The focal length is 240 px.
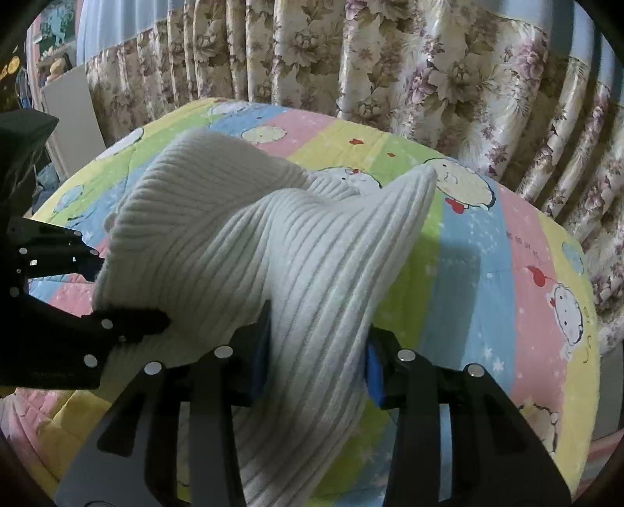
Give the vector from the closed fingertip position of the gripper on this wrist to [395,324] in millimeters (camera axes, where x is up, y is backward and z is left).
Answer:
(-24, -51, -66)

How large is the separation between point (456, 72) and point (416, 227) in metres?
0.56

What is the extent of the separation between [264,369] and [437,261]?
0.21 meters

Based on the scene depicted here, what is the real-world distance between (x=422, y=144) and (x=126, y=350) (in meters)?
0.68

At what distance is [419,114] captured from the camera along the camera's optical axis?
1.571 feet

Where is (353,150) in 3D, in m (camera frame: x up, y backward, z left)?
(0.158, -0.360, -0.067)

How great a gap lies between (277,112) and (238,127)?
0.11 m

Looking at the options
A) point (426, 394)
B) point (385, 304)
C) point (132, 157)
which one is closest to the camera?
point (426, 394)

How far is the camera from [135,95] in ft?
3.24

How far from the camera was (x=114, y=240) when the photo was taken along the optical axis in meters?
0.10

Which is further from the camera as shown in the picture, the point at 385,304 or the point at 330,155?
the point at 330,155

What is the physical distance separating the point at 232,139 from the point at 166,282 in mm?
113

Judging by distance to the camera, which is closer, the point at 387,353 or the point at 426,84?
the point at 387,353

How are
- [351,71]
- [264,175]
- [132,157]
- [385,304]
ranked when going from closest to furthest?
[264,175] < [385,304] < [132,157] < [351,71]

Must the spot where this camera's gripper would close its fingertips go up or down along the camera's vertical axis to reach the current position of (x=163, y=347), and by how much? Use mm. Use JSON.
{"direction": "down", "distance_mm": 23}

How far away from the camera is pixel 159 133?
15.85 inches

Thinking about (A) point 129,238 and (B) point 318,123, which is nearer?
(A) point 129,238

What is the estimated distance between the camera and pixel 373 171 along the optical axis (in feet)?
1.06

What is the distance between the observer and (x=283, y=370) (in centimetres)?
8.8

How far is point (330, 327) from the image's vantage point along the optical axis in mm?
92

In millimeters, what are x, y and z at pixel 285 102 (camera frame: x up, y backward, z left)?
(458, -652, 84)

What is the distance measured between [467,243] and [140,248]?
310 millimetres

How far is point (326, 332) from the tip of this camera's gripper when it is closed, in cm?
3.9

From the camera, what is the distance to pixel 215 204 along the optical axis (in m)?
0.14

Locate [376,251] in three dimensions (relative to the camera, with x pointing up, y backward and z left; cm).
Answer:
(-0.1, -10.7, -2.9)

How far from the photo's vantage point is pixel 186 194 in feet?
0.41

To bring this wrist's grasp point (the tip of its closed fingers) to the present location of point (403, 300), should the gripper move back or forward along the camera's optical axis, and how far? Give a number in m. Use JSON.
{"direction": "forward", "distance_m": 0.065}
